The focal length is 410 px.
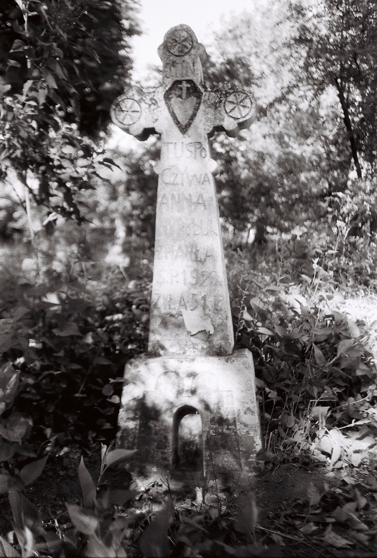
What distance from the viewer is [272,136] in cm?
979

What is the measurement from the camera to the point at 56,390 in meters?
2.27

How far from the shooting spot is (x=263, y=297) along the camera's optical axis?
2.98 m

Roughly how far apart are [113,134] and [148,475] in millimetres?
4162

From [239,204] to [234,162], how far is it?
0.97 metres

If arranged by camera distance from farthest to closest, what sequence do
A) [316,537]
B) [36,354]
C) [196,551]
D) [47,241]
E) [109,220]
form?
[109,220] → [47,241] → [36,354] → [316,537] → [196,551]

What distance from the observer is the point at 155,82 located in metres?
8.05

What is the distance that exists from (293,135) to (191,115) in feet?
27.7

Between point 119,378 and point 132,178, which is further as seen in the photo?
point 132,178

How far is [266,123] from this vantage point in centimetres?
985

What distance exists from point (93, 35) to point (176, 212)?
2123 mm

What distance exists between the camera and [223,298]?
223 cm

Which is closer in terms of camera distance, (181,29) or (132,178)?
(181,29)

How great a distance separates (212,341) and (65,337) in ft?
2.63

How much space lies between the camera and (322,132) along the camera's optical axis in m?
10.0

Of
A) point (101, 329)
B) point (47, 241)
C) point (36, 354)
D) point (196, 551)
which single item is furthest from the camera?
point (47, 241)

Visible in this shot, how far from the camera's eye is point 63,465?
224cm

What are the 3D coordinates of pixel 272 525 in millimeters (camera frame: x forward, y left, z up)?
(1638, -338, -994)

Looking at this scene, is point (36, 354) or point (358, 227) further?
point (358, 227)

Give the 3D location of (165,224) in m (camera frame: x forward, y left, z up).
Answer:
(2.30, 0.13, 0.31)

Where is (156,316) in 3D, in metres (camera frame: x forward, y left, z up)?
(2.27, 0.18, -0.21)

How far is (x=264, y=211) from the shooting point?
9547mm

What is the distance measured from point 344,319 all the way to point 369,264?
371 centimetres
